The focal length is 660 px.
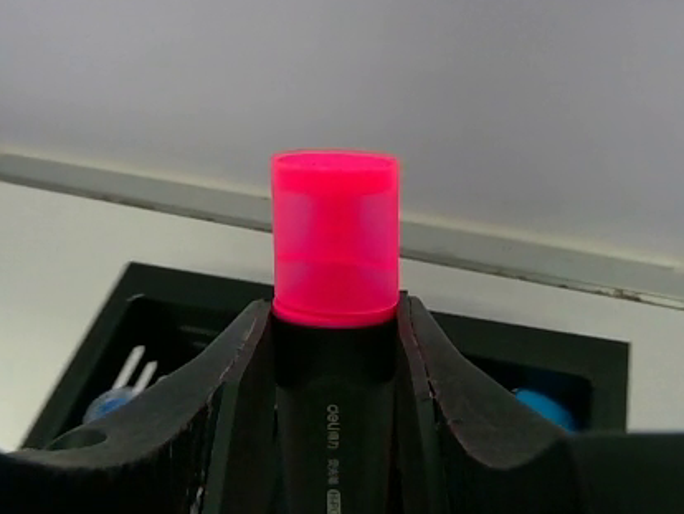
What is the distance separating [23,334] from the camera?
416 mm

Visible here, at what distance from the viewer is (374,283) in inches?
4.96

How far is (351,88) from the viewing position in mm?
369

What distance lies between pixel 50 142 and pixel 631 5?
439mm

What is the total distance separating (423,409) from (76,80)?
1.428 ft

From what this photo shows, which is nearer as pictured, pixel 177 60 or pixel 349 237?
pixel 349 237

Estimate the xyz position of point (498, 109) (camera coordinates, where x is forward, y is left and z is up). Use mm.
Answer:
(345, -84, 79)

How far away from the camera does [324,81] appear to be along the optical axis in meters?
0.37

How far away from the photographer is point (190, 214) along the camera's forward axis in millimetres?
478

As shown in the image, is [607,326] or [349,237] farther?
[607,326]

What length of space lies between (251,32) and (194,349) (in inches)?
7.44

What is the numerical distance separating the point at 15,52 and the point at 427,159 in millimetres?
293

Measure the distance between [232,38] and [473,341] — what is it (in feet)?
0.79

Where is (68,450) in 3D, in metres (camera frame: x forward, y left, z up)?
(0.069, 0.028, -0.020)

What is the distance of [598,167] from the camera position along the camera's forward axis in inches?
13.84

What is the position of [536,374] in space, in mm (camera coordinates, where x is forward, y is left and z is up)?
(210, -63, -38)

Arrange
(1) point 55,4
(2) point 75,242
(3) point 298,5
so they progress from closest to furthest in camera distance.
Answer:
(3) point 298,5 < (1) point 55,4 < (2) point 75,242

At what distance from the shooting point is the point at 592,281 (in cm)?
38.8

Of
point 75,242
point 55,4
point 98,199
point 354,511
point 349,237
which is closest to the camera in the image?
point 349,237

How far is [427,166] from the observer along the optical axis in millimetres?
398

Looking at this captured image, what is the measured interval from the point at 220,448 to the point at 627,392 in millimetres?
157

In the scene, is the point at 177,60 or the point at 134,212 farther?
the point at 134,212

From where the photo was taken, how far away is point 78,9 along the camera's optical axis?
0.39 m
